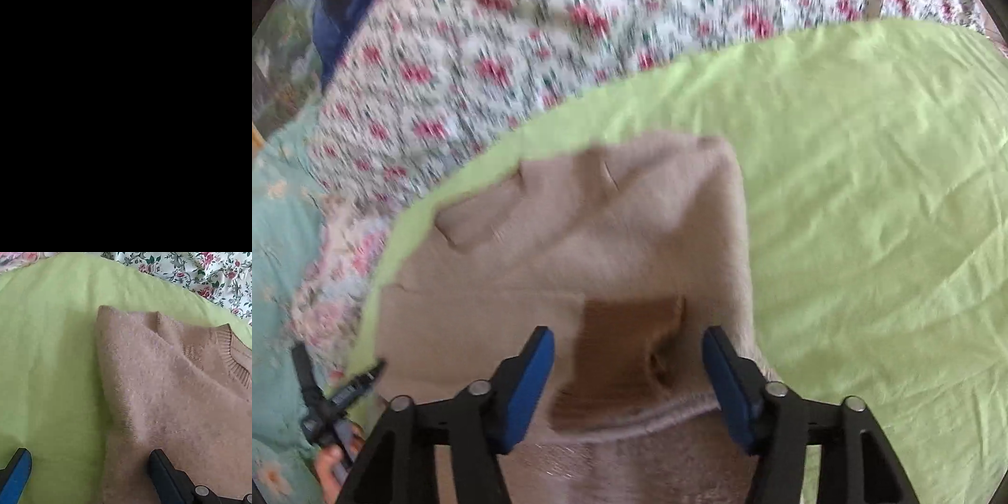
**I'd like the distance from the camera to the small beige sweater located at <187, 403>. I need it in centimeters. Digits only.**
15.2

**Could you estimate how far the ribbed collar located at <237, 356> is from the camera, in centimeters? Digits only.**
23.7

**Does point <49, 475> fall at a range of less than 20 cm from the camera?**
Yep.

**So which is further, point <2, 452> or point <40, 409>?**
point <40, 409>

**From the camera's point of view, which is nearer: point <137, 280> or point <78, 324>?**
point <78, 324>

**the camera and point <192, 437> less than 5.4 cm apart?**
Nope.

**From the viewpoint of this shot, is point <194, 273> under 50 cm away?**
Yep.

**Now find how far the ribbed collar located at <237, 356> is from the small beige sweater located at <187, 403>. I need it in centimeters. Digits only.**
14.6

